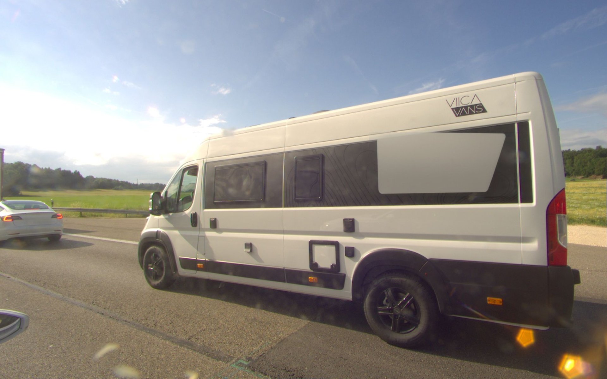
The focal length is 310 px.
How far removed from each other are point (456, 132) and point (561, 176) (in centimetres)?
85

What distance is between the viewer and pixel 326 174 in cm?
352

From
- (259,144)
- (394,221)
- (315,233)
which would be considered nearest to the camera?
(394,221)

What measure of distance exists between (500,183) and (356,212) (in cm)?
132

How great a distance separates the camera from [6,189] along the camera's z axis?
16474mm

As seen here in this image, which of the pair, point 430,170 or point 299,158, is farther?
point 299,158

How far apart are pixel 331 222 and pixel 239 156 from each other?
1639 mm

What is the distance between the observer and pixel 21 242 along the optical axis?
1027cm

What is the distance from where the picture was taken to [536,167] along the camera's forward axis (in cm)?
250

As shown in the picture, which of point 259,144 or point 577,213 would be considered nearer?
point 577,213

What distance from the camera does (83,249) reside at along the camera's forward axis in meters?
9.07

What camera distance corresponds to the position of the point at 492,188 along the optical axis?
266 centimetres

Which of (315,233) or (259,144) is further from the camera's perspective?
(259,144)

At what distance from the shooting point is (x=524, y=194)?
2.55 m

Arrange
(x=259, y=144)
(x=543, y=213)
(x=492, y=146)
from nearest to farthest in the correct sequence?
(x=543, y=213)
(x=492, y=146)
(x=259, y=144)

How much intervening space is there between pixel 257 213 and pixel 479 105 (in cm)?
269

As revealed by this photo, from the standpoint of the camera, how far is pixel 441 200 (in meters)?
2.87

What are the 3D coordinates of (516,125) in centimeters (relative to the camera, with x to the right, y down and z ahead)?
(179, -56, 261)

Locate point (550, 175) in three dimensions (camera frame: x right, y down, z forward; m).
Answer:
(1.97, -0.15, 2.48)

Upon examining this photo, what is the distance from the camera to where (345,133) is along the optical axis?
3.44 metres

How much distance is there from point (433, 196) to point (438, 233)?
33 centimetres

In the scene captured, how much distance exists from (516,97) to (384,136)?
1147 millimetres

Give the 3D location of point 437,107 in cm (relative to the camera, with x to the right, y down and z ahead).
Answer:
(129, -81, 298)
